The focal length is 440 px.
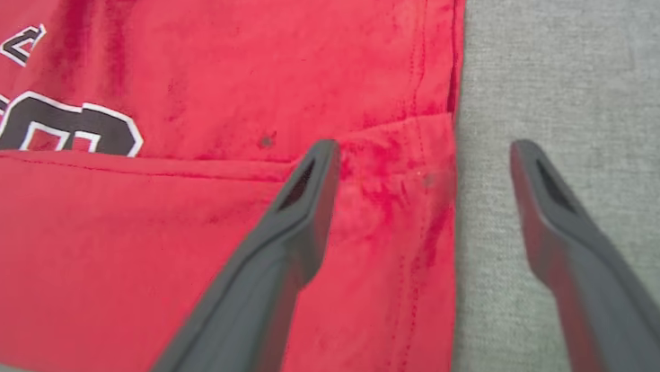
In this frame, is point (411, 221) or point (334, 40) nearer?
point (411, 221)

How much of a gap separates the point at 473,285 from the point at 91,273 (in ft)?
0.473

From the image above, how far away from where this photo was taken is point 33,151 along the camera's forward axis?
0.225 meters

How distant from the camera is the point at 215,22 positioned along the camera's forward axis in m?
0.232

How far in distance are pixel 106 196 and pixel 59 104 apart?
70 millimetres

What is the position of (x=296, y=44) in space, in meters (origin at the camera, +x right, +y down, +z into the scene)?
(-0.016, -0.066, 0.207)

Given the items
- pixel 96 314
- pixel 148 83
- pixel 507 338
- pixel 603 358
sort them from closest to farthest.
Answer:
pixel 603 358
pixel 507 338
pixel 96 314
pixel 148 83

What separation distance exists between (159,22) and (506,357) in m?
0.229

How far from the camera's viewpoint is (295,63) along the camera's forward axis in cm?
20.2

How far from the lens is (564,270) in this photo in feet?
0.237

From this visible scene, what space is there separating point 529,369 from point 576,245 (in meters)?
0.074

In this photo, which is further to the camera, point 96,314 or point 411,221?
point 96,314

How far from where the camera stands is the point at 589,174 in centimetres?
13.7

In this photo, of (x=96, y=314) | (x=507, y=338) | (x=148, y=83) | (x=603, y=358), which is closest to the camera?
(x=603, y=358)

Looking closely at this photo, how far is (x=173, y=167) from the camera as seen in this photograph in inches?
7.64

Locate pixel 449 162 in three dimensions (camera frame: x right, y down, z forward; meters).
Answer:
(0.041, -0.008, 0.148)

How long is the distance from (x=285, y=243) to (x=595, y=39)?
0.489ft

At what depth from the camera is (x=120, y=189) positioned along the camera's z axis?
196 millimetres

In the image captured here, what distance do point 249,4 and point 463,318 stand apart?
7.23 inches

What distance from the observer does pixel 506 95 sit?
0.521ft

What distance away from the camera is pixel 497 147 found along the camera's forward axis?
0.502ft

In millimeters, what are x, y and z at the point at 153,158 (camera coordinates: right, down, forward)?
(-73, -12, 202)

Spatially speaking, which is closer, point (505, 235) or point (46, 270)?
point (505, 235)
